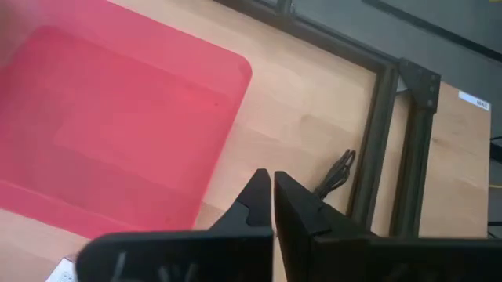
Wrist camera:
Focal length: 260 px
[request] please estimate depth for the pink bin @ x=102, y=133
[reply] 0.256 m
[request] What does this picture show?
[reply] A robot gripper's dark fingers above a light wooden surface, with a pinkish-red bin on the left, dark frame rails on the right and a small black object between them.
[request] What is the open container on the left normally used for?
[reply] Holding or storing items
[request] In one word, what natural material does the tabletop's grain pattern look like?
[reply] Wood
